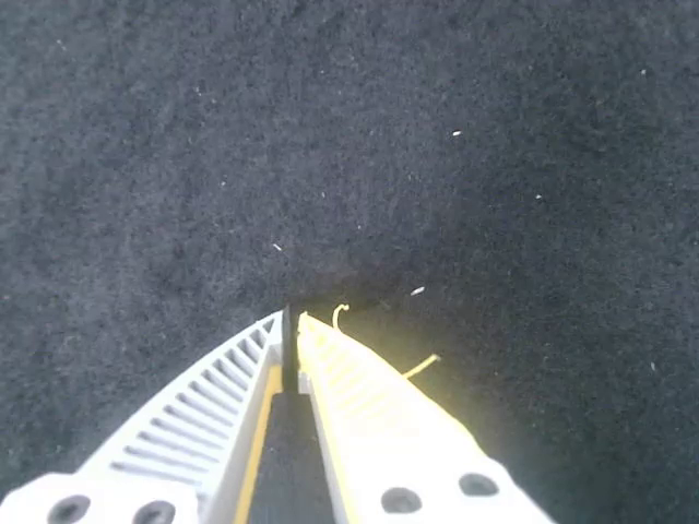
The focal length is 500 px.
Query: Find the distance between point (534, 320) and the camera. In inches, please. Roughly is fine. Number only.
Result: 5
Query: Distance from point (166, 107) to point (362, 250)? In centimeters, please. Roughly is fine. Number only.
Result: 7
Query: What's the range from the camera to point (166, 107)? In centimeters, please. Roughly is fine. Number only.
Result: 14
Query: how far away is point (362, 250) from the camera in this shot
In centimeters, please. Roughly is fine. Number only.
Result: 14
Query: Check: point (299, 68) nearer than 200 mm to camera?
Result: Yes.
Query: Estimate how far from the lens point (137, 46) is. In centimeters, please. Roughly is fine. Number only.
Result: 14
